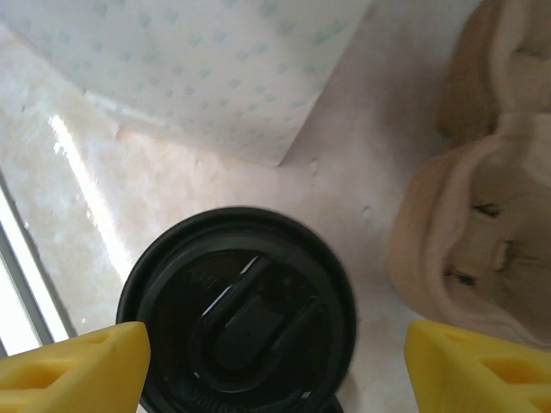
What distance is the takeout coffee at 237,310 from the camera at? In centimetres, please. -> Roughly 12.1 centimeters.
At what distance from the camera does the spot at 530,378 appear? In centimetres, please. -> Roughly 6.8 centimeters from the viewpoint.
Is the gap between the camera and the spot at 363,269 smaller than 10 centimeters? -> no
Of the two, the spot at 329,51 and the spot at 373,83, which is closest to the camera? -> That's the spot at 329,51.
What's the camera's distance to the spot at 17,291? In centimetres, please. -> It's roughly 22.0 centimeters from the lens.
If I'm looking through this camera, how far away is the spot at 18,196? In centimetres, please. -> It's 22.3 centimeters away.
If I'm looking through this camera, how far away is the spot at 85,59? In centimetres, please. -> Estimated at 12.6 centimeters.
